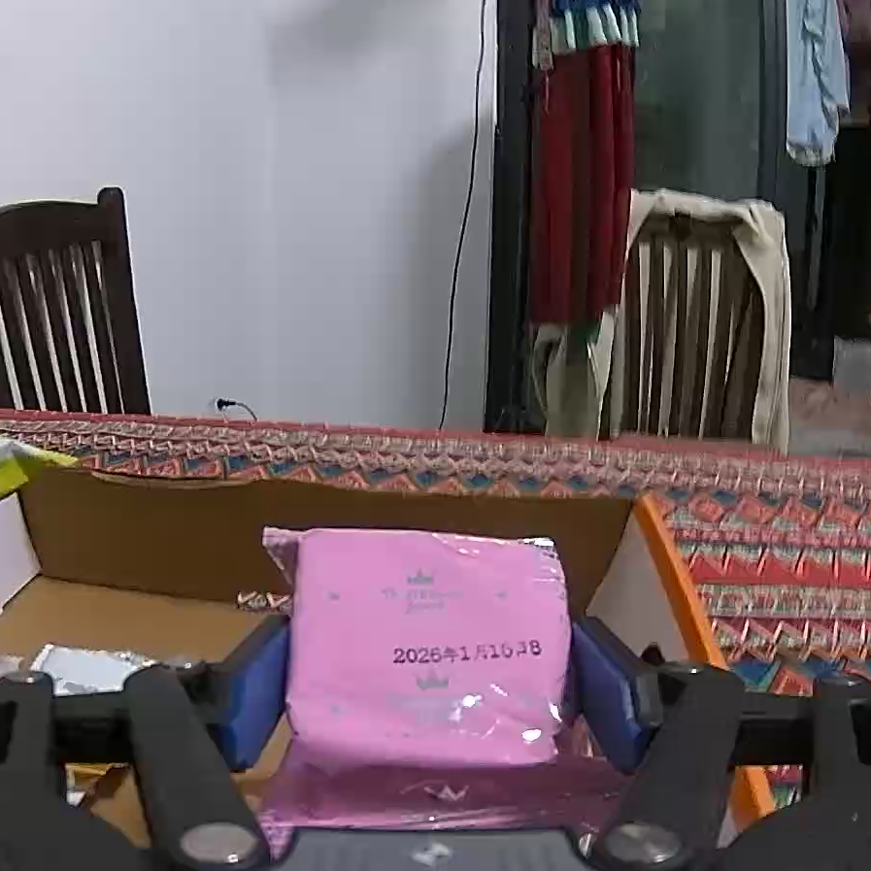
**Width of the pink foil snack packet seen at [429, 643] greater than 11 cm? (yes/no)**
No.

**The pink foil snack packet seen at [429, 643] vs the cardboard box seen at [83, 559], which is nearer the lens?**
I'd say the pink foil snack packet.

